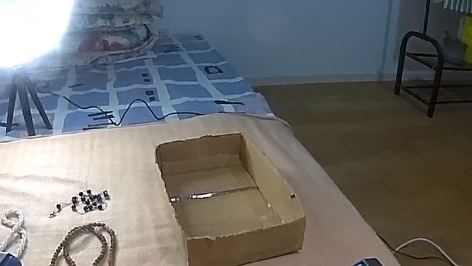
Okay, the clothes rack versus the box at (237, 209): which one's closer to the camera?
box
the box at (237, 209) how wide
Give it in m.
0.18
